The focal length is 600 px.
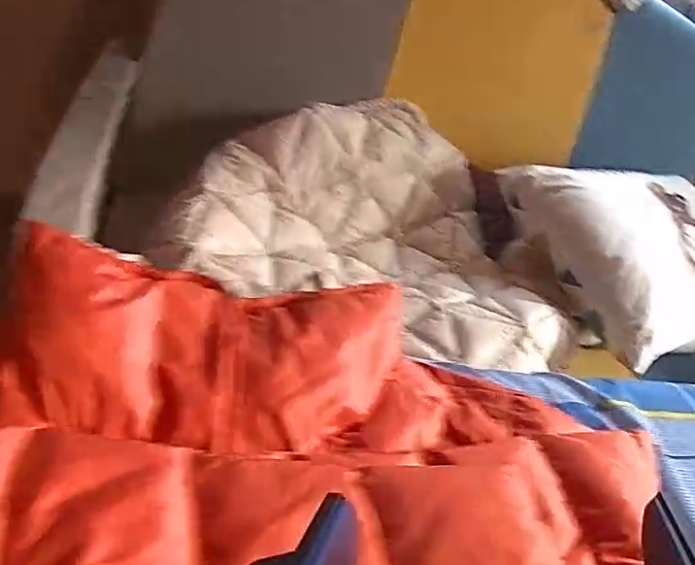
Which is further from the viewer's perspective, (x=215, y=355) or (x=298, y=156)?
(x=298, y=156)

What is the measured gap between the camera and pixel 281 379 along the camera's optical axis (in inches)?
11.48

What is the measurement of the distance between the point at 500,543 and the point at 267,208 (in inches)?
20.48

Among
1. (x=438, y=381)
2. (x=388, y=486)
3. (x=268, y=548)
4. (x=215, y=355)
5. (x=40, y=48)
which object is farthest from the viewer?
(x=40, y=48)

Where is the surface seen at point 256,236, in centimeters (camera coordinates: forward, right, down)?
(64.4, -9.9, -5.0)

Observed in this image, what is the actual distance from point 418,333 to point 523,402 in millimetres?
247

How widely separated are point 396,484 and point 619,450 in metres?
0.147

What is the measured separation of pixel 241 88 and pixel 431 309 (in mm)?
444

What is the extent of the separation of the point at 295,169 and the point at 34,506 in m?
0.562

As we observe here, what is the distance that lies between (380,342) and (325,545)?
9.42 inches

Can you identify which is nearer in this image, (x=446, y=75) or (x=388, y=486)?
(x=388, y=486)

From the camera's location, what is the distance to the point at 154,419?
10.35 inches

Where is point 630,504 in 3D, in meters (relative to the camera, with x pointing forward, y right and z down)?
(0.265, 0.141, 0.113)

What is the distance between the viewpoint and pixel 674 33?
968 mm

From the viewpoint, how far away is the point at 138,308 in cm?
28.0

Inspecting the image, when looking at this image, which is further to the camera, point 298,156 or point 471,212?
point 471,212

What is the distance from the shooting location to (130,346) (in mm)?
269

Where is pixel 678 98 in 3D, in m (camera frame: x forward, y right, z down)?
(1.025, 0.631, -0.390)

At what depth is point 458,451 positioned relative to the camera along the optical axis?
0.281 meters

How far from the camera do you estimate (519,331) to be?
2.036 feet

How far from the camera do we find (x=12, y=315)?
0.861ft

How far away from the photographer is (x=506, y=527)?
0.215 metres

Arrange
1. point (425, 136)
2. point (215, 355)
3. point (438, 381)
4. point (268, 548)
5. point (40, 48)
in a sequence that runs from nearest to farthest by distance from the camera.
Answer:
point (268, 548), point (215, 355), point (438, 381), point (425, 136), point (40, 48)
